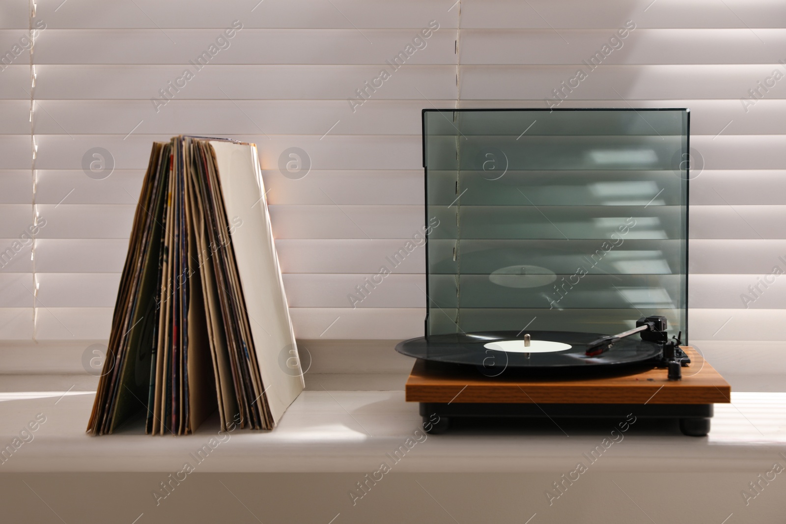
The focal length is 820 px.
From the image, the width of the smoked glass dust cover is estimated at 33.8 cm.
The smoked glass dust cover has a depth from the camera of 106.8 cm.
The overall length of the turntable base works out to 33.5 cm.
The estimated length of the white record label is 10.3 cm.
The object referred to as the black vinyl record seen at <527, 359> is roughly 29.3 cm long.
